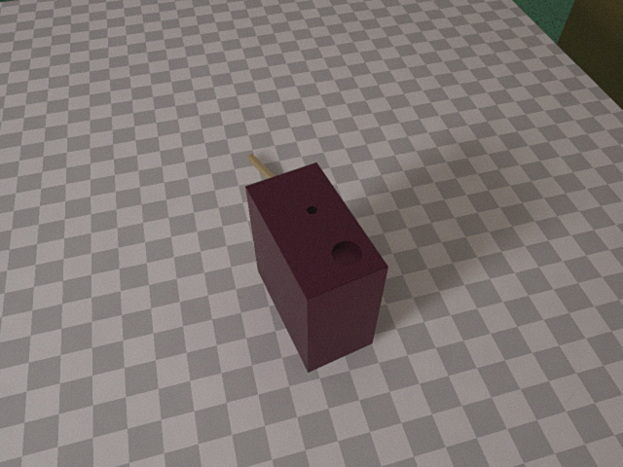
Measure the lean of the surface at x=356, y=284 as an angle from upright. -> ~1°
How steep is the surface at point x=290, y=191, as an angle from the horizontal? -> ~0°
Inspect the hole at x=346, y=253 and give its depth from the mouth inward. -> ~0.4 cm
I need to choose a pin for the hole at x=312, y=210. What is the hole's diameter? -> ~0.5 cm
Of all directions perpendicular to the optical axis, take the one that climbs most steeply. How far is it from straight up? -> ~52°
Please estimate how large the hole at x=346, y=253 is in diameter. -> ~1.4 cm
